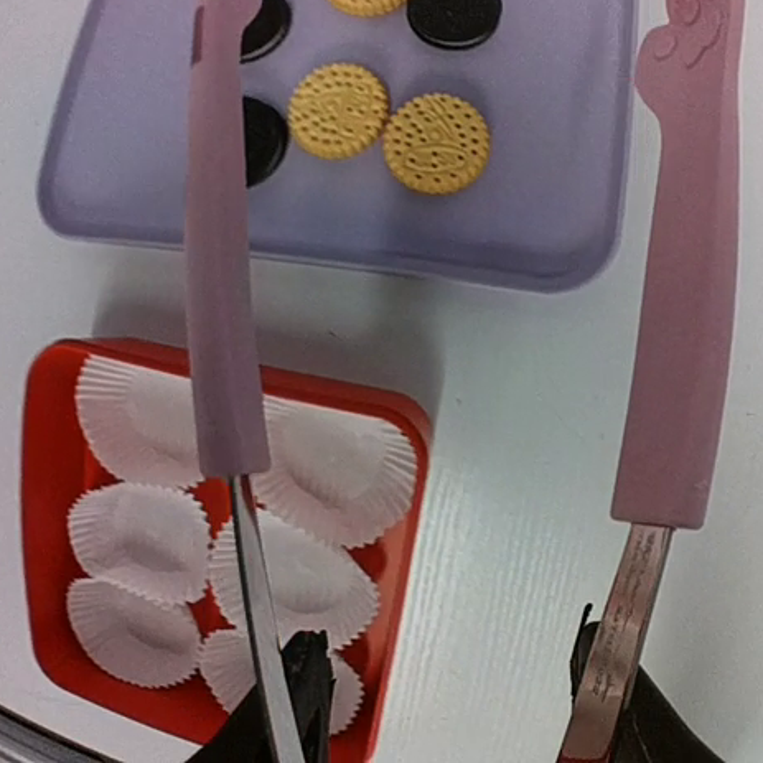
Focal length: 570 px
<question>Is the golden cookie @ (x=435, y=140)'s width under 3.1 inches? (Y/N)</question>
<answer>Y</answer>
